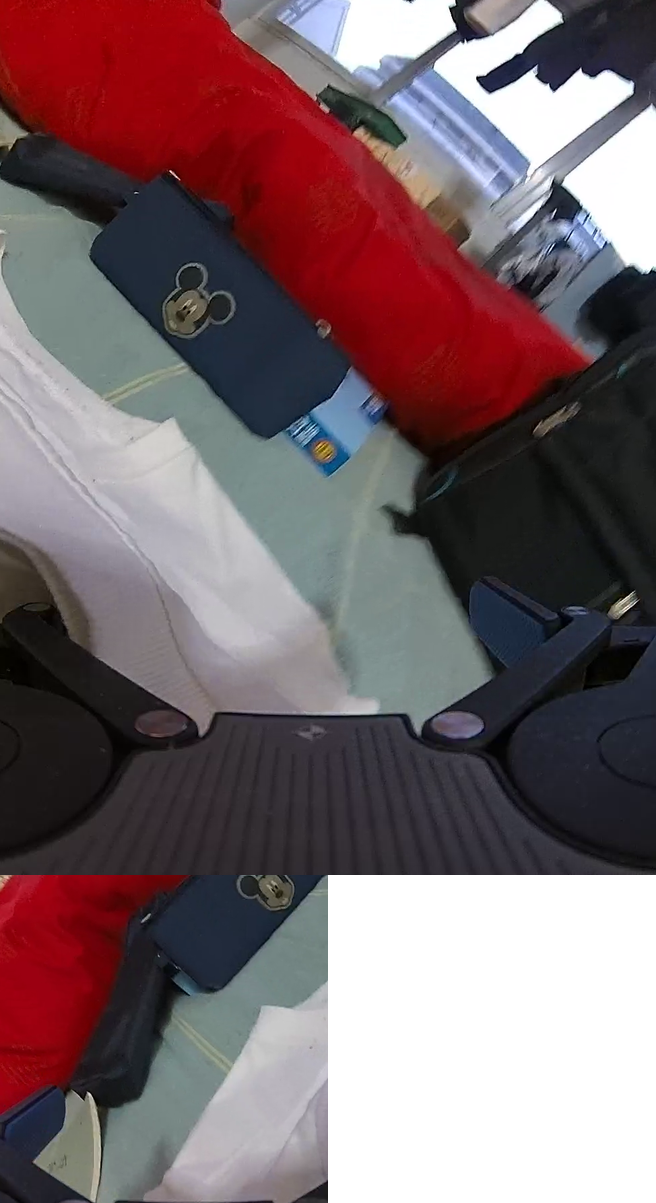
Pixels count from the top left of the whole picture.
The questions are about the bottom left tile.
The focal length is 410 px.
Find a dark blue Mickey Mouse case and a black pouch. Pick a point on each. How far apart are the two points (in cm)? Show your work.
Dark blue Mickey Mouse case: at (253, 888), depth ≈ 32.0 cm
Black pouch: at (127, 1031), depth ≈ 32.4 cm
Difference across the image ≈ 15.3 cm
Depth difference = 32.4 - 32.0 = 0.4 cm
Straight-line distance = √(difference across the image² + depth difference²) = √(15.3² + 0.4²) = 15.3 cm
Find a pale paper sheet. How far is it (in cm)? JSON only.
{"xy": [73, 1151], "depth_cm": 31.8}
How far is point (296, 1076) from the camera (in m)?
0.19
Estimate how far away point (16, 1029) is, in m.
0.41
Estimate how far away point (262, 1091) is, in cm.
20.2
